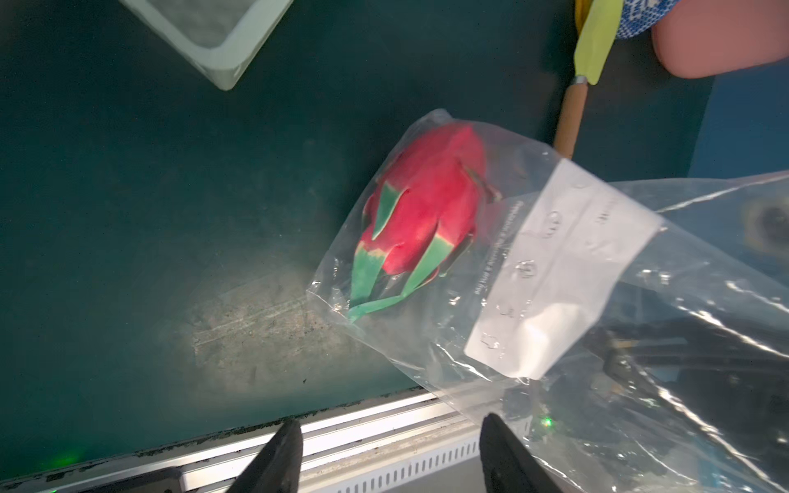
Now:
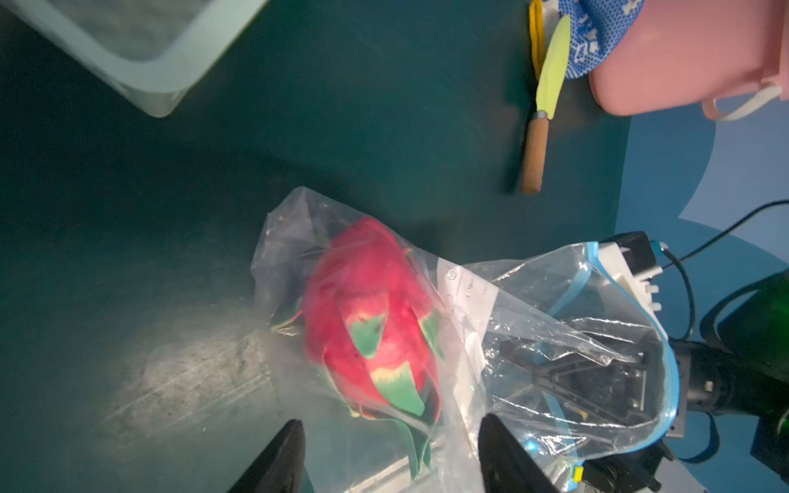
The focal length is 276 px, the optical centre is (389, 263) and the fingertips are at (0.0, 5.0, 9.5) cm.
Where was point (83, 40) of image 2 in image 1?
[177, 35]
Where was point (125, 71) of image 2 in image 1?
[203, 56]
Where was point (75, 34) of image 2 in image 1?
[172, 32]
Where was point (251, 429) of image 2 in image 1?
[284, 340]
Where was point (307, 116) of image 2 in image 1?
[338, 88]
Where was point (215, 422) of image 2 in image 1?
[257, 330]
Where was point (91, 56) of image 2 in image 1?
[182, 46]
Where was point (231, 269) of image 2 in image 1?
[274, 211]
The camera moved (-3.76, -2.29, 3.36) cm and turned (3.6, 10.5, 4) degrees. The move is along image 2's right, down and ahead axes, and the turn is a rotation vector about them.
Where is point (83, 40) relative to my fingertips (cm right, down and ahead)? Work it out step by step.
Match in image 1: (177, 35)
Lens distortion: small
With the camera's turn undone = (177, 35) rotated by (-3.6, -10.5, -4) degrees = (79, 43)
Disparity in x = 79 - 83 = -4 px, too small to triangulate
Depth ~ 8.9 cm
Right of the camera ~ -9.9 cm
Down from the camera ~ -6.8 cm
From the fingertips = (right, down, depth) - fingertips = (-9.9, -6.8, 8.9) - (0.0, 5.0, 9.5) = (-9.9, -11.8, -0.6) cm
Between the fingers? no
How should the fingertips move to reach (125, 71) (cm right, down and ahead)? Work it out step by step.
Match in image 1: (203, 56)
Lens distortion: small, but non-square pixels can throw off triangulation
Depth ~ 9.3 cm
Right of the camera ~ -8.9 cm
Down from the camera ~ -6.1 cm
From the fingertips = (right, down, depth) - fingertips = (-8.9, -6.1, 9.3) - (0.0, 5.0, 9.5) = (-8.9, -11.1, -0.2) cm
Between the fingers? no
